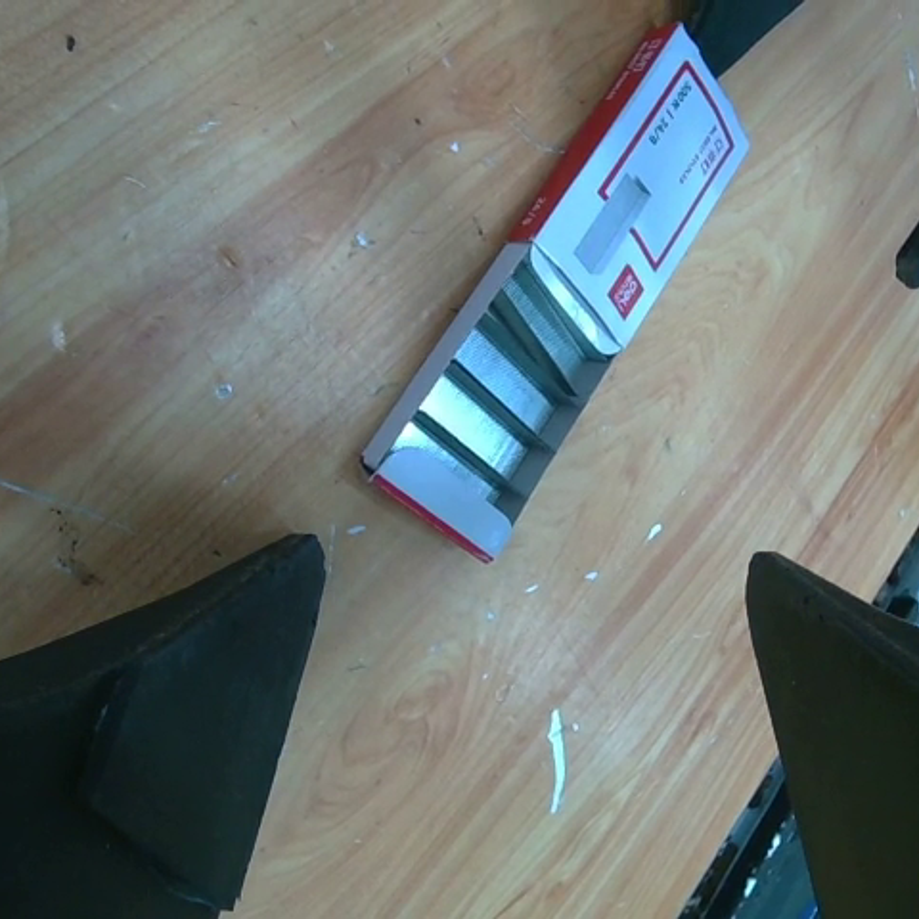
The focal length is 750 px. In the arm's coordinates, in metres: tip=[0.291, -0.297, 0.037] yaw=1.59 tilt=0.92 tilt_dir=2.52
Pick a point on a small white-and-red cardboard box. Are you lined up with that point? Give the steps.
Small white-and-red cardboard box: at (470, 439)
Going straight down, the gripper lands at: (468, 535)
Gap right in the picture ≈ 0.000 m
Gap up in the picture ≈ 0.021 m
Picture right, in the arm's axes = (cos(yaw), sin(yaw)) = (cos(1.59), sin(1.59)) = (-0.019, 1.000)
Picture up, in the arm's axes = (-sin(yaw), cos(yaw)) = (-1.000, -0.019)
Move = gap right · picture right + gap up · picture up = 0.000 · (-0.019, 1.000) + 0.021 · (-1.000, -0.019) = (-0.021, 0.000) m
Goal = tip + move = (0.291, -0.297) + (-0.021, 0.000) = (0.270, -0.297) m
Length of the move = √((-0.021)² + 0.000²) = 0.021 m
Lined up (within 0.02 m)? 0.021 ≥ 0.02, so no
